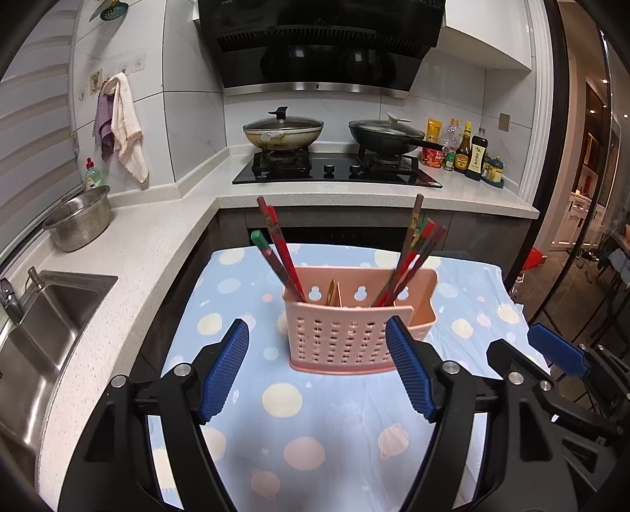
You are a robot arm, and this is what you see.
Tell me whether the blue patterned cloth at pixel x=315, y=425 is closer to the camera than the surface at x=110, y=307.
yes

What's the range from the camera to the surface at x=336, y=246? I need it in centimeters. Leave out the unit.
53.2

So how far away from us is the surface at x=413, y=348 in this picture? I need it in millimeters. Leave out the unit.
85

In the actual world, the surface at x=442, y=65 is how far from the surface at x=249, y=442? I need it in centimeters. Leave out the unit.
161.1

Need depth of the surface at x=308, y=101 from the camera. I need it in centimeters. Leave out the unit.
102.1

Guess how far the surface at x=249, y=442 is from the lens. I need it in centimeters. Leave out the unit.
22.6

